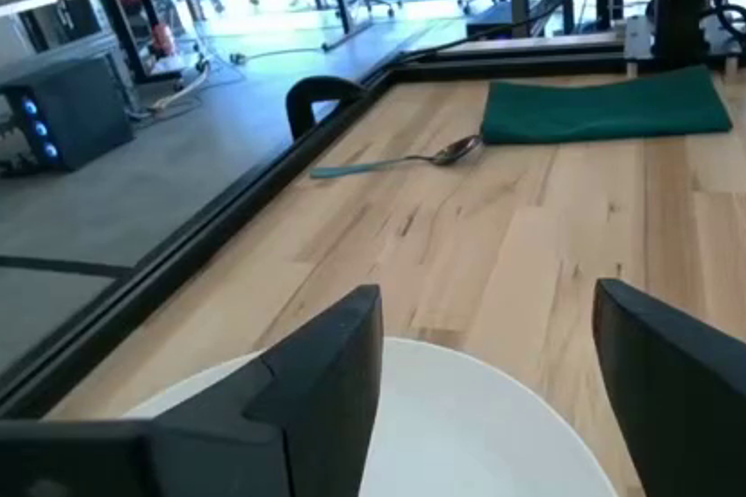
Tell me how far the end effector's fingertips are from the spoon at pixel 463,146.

44.9 centimetres

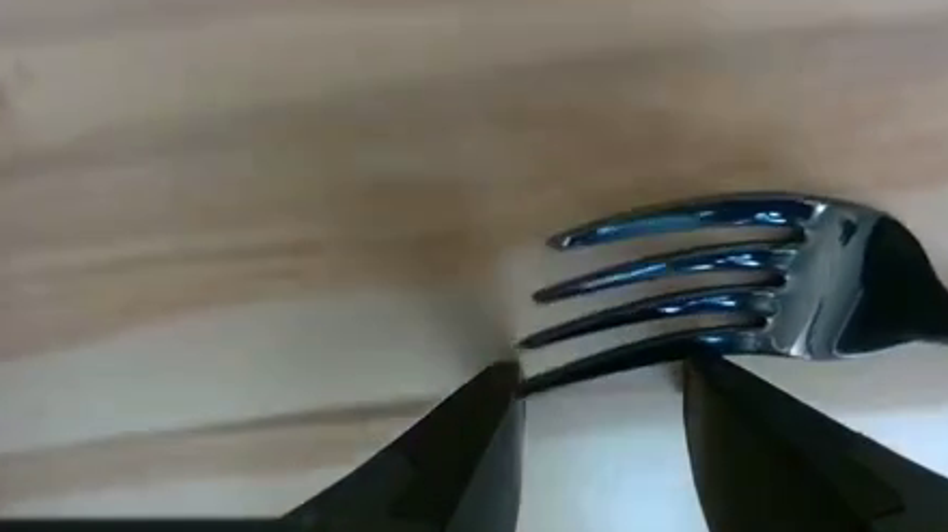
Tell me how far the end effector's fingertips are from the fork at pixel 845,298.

3.8 centimetres

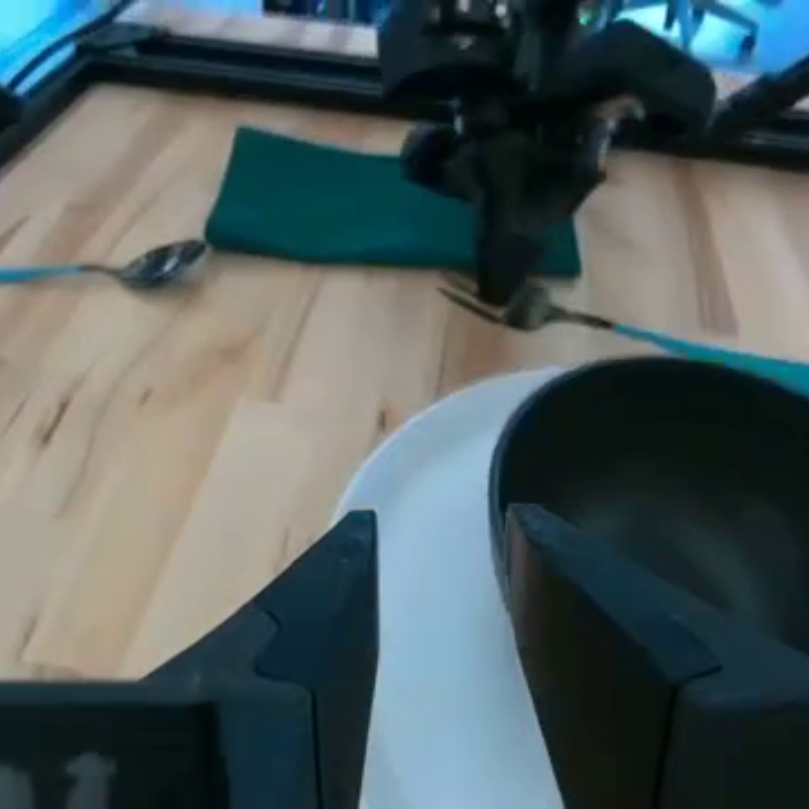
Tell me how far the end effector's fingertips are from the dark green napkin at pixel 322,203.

39.4 centimetres

